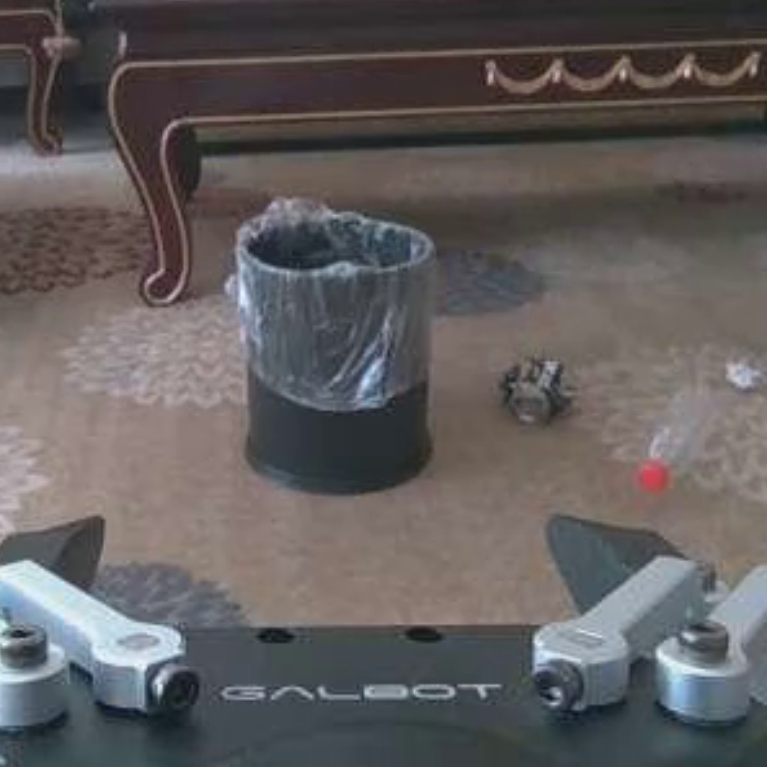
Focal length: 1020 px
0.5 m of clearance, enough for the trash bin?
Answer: Yes
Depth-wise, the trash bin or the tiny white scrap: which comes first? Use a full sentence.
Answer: Of the trash bin and the tiny white scrap, the camera is closer to the trash bin.
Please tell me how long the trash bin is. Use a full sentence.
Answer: The maximum extent of the trash bin is roughly 0.34 m.
